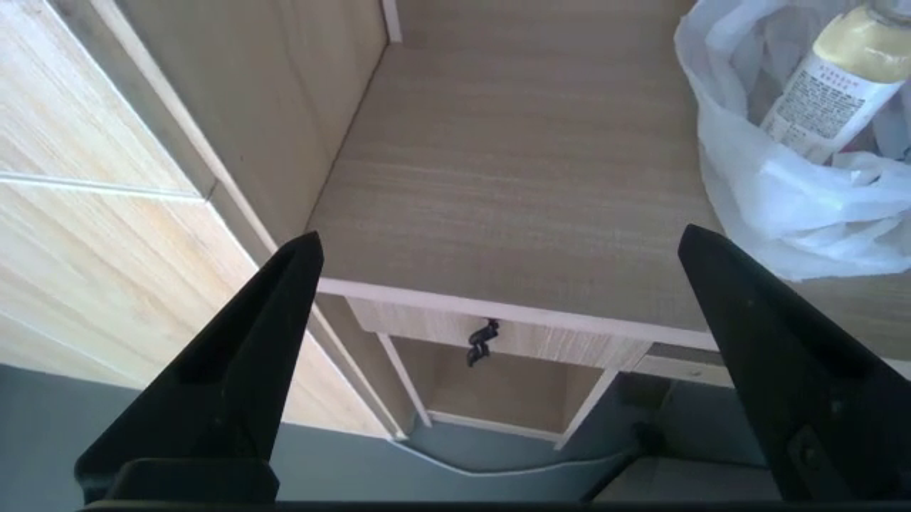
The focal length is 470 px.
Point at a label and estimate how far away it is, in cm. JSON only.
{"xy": [830, 101], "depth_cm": 33.0}
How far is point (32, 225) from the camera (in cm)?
36.0
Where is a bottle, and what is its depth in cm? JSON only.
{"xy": [849, 76], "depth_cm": 31.3}
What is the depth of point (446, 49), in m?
0.542
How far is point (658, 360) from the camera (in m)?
0.449
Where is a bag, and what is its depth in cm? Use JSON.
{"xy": [817, 218], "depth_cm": 31.7}
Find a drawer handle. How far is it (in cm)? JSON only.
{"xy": [488, 332], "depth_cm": 40.5}
